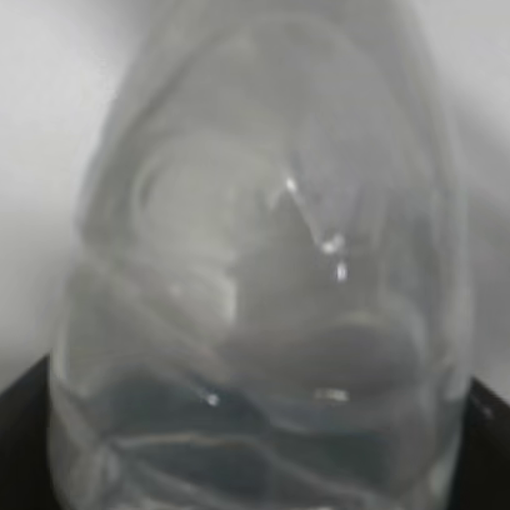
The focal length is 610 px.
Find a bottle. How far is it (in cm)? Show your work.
Pixel: (209, 256)
Edges: (83, 247), (465, 247)
Size in pixels = 465 − 83 = 382 px
Physical size ≈ 7.0 cm
Distance from the camera = focal length × physical size / size in pixels = 610 × 7.0 / 382 = 11.2 cm
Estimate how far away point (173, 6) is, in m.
0.105
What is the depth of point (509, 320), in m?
0.123
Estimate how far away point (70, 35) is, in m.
0.108
